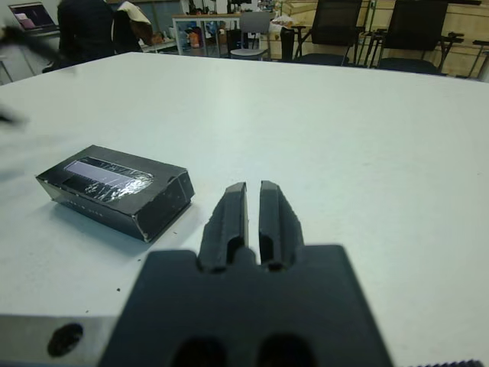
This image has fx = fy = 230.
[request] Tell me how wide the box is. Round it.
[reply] About 0.06 meters
